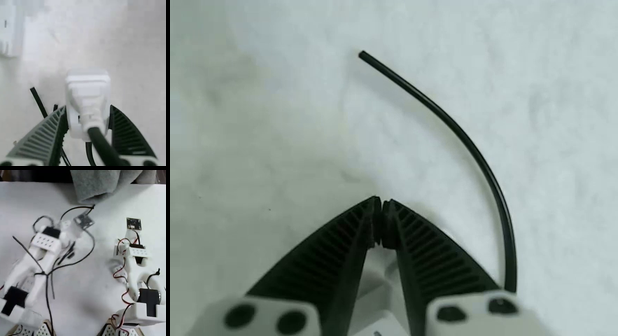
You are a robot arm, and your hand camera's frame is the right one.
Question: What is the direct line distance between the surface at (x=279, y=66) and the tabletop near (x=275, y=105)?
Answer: Roughly 0.6 inches.

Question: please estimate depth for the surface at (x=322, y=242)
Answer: 4.1 inches, roughly.

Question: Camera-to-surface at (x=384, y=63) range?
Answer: The depth is 5.2 inches.

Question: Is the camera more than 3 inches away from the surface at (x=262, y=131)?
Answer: yes

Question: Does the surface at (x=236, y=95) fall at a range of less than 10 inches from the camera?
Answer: yes

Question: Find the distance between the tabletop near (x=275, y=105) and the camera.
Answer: 5.3 inches or so.

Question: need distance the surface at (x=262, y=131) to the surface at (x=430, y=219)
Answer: 3.2 inches

